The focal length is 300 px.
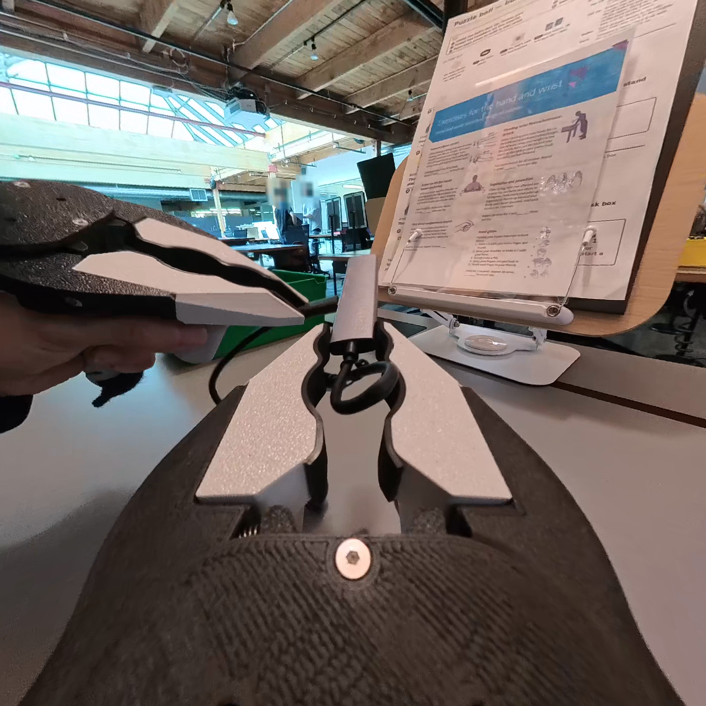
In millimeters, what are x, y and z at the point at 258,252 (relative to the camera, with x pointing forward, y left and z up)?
(3270, 1045, 1114)

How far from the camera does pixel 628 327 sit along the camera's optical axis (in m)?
0.269

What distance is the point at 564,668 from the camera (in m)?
0.039

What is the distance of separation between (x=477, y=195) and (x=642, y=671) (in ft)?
1.402

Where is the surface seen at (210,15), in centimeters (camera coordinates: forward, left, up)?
(373.9, 180.3, 426.3)

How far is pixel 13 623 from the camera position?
0.156m

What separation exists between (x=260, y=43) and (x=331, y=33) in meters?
1.000

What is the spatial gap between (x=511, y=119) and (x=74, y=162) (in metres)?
7.236

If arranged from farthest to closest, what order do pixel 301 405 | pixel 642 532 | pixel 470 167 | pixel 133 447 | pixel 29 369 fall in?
1. pixel 470 167
2. pixel 133 447
3. pixel 642 532
4. pixel 29 369
5. pixel 301 405

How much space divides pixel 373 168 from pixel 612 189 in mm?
1860

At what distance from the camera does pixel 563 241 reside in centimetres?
30.8

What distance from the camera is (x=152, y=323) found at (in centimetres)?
15.2

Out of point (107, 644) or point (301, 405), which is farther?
point (301, 405)

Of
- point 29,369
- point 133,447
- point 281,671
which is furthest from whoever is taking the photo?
point 133,447

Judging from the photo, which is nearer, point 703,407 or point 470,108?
point 703,407

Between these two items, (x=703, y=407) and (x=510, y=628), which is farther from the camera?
(x=703, y=407)

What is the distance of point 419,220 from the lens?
0.420m

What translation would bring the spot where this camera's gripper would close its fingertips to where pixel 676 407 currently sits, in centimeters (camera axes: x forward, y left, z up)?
(15.6, -33.7, -7.1)

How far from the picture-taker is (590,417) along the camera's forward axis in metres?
0.299

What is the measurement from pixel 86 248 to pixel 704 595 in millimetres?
353

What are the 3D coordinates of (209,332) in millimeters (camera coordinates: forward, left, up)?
(164, 80, 12)

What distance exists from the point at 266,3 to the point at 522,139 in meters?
5.243

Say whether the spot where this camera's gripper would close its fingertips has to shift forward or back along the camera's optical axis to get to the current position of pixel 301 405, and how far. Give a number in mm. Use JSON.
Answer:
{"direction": "back", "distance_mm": 67}

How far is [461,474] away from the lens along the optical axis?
0.067 meters

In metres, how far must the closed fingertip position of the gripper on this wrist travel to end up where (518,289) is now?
0.249

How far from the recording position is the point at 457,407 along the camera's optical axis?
0.085 meters

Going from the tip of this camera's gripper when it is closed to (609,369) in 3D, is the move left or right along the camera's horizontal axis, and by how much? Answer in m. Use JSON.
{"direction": "right", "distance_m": 0.340}
